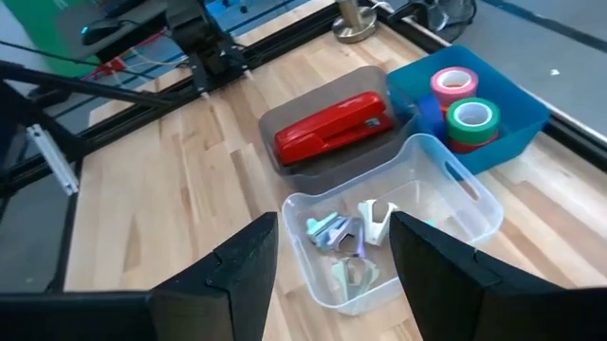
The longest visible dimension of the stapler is 7 in.
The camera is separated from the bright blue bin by 15 in.
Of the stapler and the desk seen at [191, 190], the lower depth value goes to the stapler.
